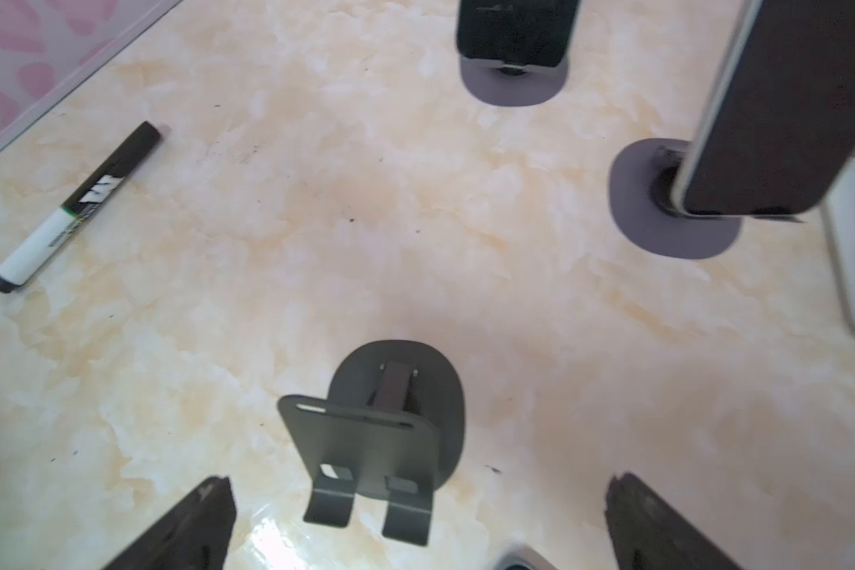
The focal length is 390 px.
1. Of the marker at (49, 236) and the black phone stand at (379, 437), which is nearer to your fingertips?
The black phone stand
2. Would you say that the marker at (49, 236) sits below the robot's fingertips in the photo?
No
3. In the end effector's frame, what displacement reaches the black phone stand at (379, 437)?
Left 1.4 cm, then down 2.3 cm, then forward 3.8 cm
